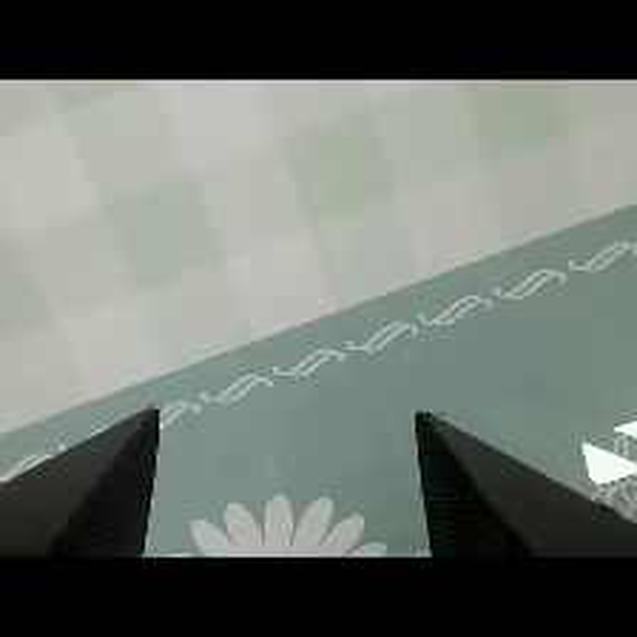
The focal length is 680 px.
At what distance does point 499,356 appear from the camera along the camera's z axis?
0.316 meters

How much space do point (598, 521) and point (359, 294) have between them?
0.742 feet

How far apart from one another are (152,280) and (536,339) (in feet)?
0.576

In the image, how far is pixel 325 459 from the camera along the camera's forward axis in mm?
321

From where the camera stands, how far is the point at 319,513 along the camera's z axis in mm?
329

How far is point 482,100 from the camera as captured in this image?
282mm

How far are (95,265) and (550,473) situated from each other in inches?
9.32

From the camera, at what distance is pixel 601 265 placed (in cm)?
30.8

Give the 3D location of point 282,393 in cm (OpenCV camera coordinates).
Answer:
(-0.6, 2.9, 31.1)

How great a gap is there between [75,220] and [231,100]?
0.266ft

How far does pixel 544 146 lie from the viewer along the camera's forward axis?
11.38 inches

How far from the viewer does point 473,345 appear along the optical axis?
31.3 cm

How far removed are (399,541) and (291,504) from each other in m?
0.058

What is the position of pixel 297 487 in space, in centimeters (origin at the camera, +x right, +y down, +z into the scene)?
(0.0, 7.5, 32.4)

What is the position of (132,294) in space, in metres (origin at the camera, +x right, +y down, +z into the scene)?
(-0.071, -0.015, 0.294)

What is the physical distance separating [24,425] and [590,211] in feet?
0.880

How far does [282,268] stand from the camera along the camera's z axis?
0.969 feet

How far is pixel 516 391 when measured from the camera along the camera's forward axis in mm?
321
